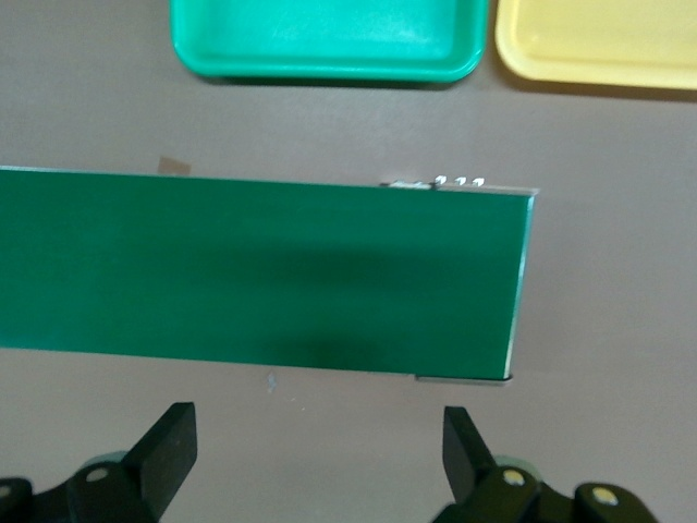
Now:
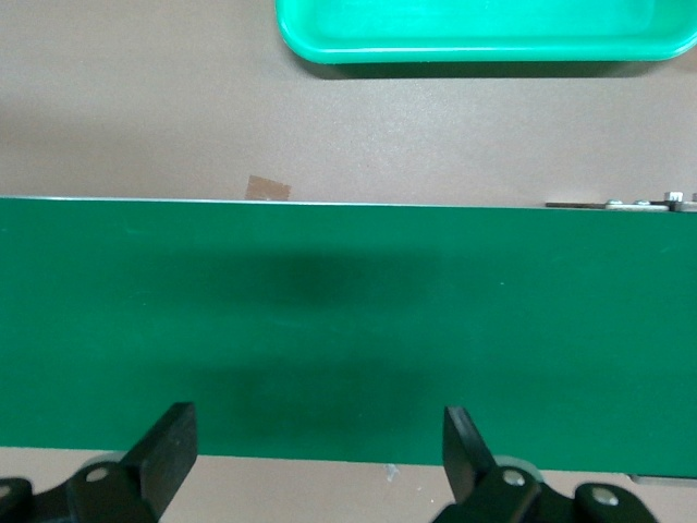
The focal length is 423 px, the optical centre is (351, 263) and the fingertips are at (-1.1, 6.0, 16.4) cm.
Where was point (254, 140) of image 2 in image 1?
[162, 129]
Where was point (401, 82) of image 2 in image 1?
[270, 89]
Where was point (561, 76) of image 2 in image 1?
[386, 89]
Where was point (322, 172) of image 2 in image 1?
[214, 155]
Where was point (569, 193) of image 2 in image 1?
[395, 174]
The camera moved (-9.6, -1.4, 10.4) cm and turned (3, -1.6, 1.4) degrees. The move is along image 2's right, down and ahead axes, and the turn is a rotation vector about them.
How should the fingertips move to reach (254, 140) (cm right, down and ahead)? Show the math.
In image 1: (162, 129)
Lens distortion: small
Without the rotation = (162, 129) rotated by (-3, 1.6, -1.4) degrees = (176, 159)
Shift in x = 176 − 254 = -78 px
Pixels from centre = 176 − 351 = -175 px
Depth = (focal length × move right − pixels from centre × move ahead) ÷ shift = (423 × (-9.6) − (-175) × 10.4) ÷ (-78) = (-4060.8 − (-1820)) ÷ (-78) = -2240.8 ÷ (-78) = 28.7 cm
Right of the camera = (x − centre x) × depth ÷ focal length = (254 − 351) × 28.7 ÷ 423 = -6.6 cm
Down from the camera = (y − centre y) × depth ÷ focal length = (140 − 263) × 28.7 ÷ 423 = -8.3 cm
Offset = (right, down, depth) − fingertips = (-6.6, -8.3, 28.7) − (-1.1, 6.0, 16.4) = (-5.5, -14.3, 12.3) cm
Between the fingers? no
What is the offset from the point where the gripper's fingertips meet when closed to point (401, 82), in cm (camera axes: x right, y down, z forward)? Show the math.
In image 1: (270, 89)
Lens distortion: small
Without the rotation = (270, 89) rotated by (-3, 1.6, -1.4) degrees = (280, 117)
Shift in x = 280 − 401 = -121 px
Pixels from centre = 280 − 351 = -71 px
Depth = (focal length × move right − pixels from centre × move ahead) ÷ shift = (423 × (-9.6) − (-71) × 10.4) ÷ (-121) = (-4060.8 − (-738.4)) ÷ (-121) = -3322.4 ÷ (-121) = 27.5 cm
Right of the camera = (x − centre x) × depth ÷ focal length = (401 − 351) × 27.5 ÷ 423 = 3.3 cm
Down from the camera = (y − centre y) × depth ÷ focal length = (82 − 263) × 27.5 ÷ 423 = -11.8 cm
Offset = (right, down, depth) − fingertips = (3.3, -11.8, 27.5) − (-1.1, 6.0, 16.4) = (4.4, -17.8, 11.1) cm
Between the fingers? no
